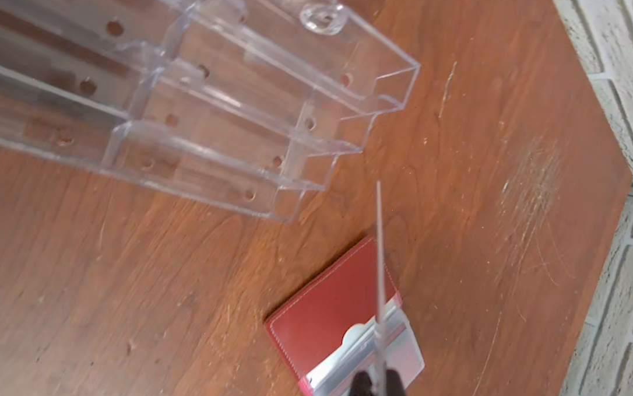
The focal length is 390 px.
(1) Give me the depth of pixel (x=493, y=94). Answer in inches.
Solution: Approximately 14.9 inches
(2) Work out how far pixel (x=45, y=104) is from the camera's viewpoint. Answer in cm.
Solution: Approximately 20.7 centimeters
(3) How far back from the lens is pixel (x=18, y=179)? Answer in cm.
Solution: Approximately 21.0 centimeters
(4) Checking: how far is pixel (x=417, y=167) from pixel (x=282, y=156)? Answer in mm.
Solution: Approximately 134 millimeters
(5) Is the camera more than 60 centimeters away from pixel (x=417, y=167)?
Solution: No
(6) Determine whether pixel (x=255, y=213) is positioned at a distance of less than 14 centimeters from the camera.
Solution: No
